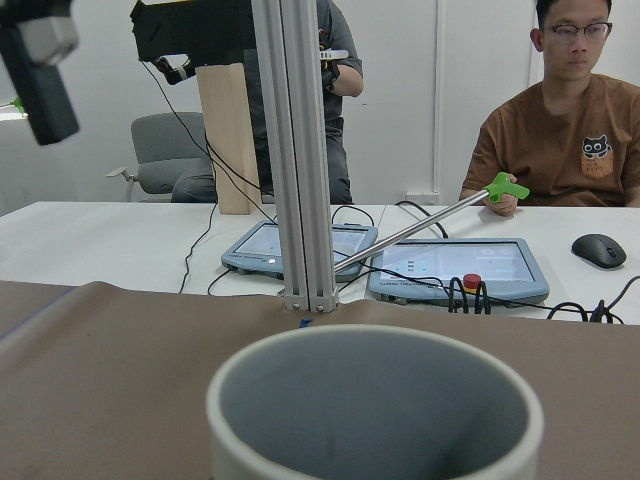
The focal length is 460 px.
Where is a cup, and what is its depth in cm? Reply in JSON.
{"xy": [336, 402], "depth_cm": 15.7}
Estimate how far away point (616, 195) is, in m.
1.297
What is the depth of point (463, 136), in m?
2.350
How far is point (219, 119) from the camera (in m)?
1.217
